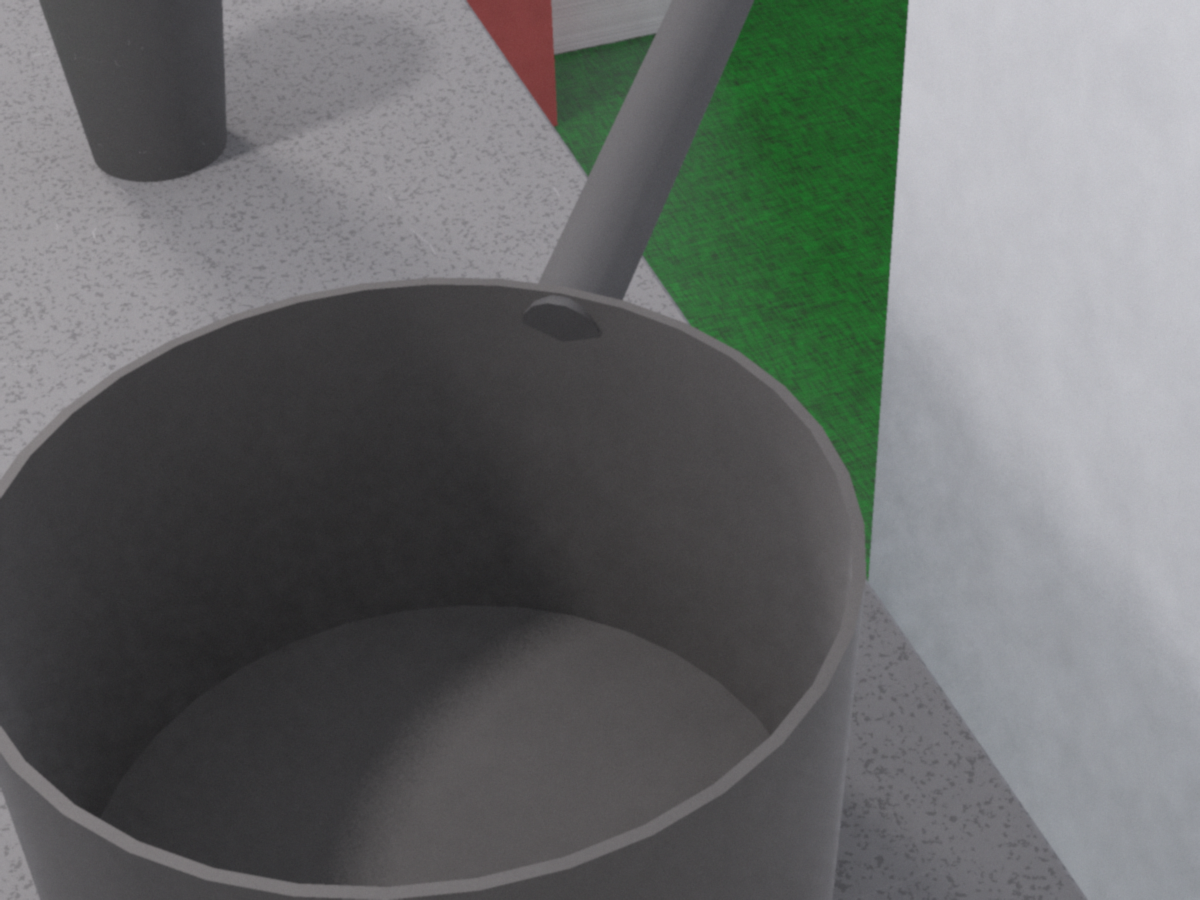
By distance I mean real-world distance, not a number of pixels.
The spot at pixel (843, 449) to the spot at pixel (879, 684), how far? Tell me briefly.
1.36 meters or so.
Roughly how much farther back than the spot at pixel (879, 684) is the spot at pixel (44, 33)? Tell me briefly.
About 0.30 meters further away.
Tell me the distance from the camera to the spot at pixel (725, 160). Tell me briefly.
Depth: 2.32 meters.
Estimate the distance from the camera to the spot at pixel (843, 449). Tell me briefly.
Close to 1.95 meters.
